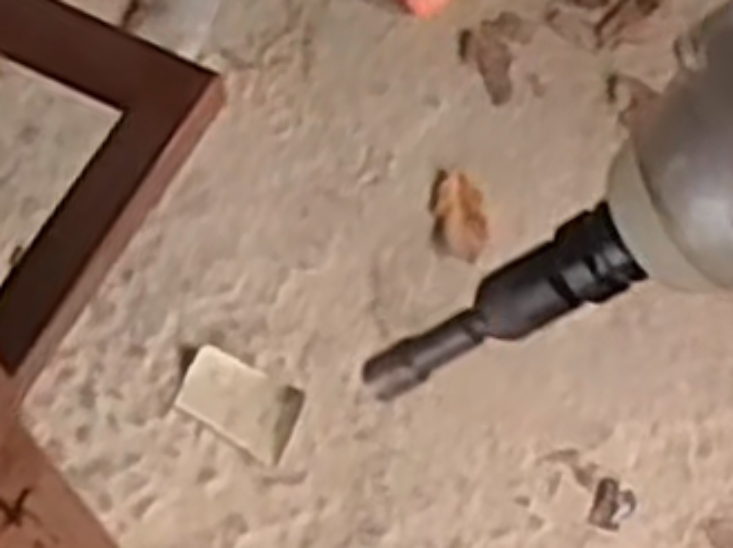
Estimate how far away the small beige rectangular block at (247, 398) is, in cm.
155.1
